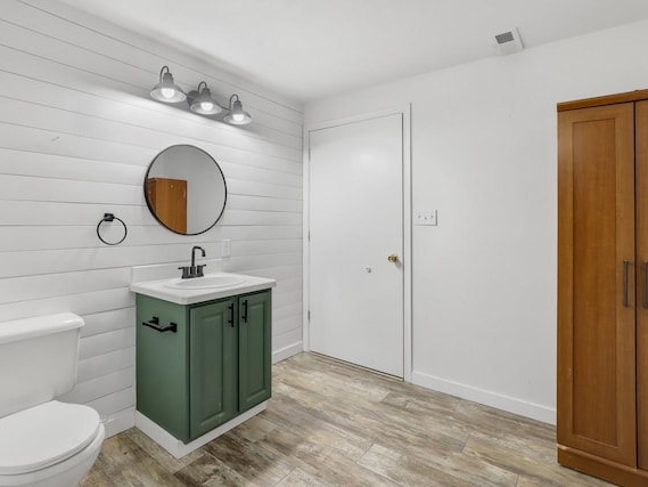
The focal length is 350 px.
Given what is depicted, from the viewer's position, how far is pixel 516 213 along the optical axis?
240cm

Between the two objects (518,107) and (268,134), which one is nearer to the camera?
(518,107)

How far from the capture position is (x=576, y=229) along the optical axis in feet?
5.96

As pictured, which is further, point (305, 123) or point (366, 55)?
point (305, 123)

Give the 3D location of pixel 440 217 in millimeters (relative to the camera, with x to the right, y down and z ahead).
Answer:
(895, -203, 2716)

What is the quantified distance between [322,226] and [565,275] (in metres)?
1.99

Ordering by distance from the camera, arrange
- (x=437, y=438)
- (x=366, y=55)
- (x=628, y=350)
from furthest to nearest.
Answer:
(x=366, y=55) → (x=437, y=438) → (x=628, y=350)

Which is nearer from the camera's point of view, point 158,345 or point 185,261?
point 158,345

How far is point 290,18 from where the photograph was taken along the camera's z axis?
80.5 inches

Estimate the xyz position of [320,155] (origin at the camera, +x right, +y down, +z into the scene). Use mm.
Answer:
(-35, -841, 3340)

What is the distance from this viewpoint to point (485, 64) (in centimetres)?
250

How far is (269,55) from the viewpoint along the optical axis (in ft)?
8.12

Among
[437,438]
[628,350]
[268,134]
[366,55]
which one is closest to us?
[628,350]

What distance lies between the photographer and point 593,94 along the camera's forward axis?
7.09 ft

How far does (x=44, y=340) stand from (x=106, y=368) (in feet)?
1.71

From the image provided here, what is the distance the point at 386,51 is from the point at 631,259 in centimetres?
190

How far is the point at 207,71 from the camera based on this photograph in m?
2.58

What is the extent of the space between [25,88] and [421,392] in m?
3.14

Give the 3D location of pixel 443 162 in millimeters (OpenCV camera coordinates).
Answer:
(913, -619, 2693)

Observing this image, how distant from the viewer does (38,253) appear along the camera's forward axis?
5.85ft

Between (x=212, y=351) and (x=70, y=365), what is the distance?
687 mm

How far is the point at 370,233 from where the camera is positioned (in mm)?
3046

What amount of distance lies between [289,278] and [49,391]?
6.62ft
